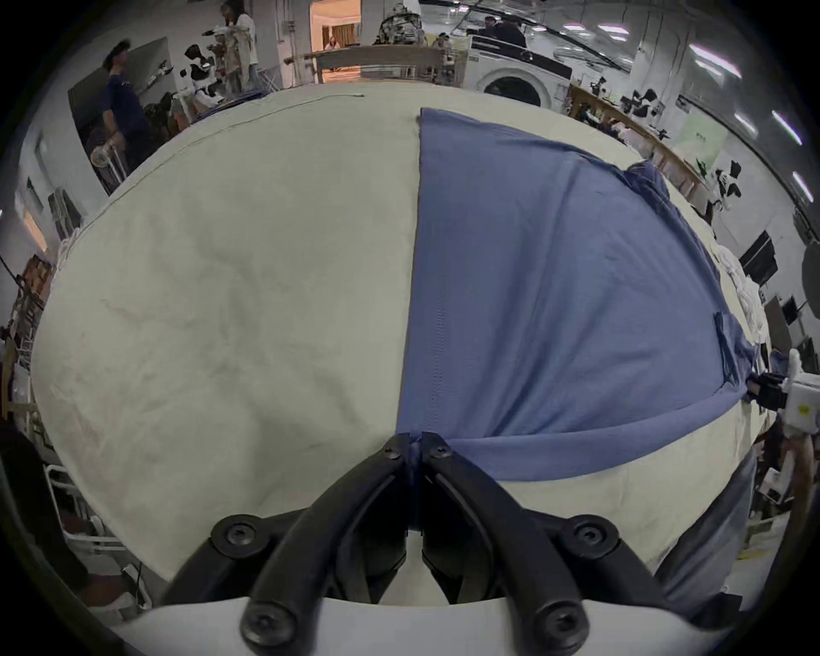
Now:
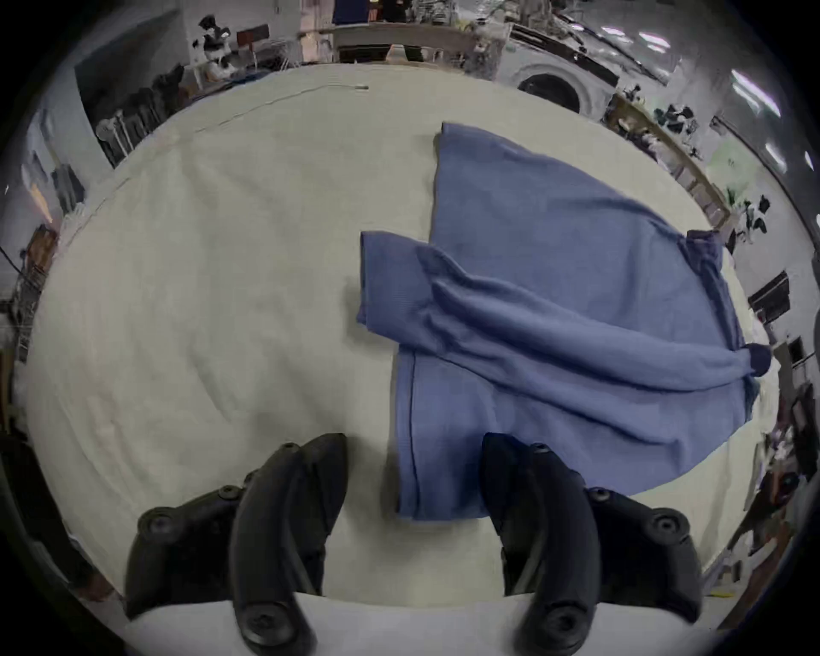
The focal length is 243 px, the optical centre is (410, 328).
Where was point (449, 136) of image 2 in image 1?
[428, 118]
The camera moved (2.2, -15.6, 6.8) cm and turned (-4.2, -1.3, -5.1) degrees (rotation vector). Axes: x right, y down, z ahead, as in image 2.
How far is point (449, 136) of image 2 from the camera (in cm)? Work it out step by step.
Match in image 1: (428, 118)
Lens distortion: too large to triangulate
Depth by eye: about 16.9 cm
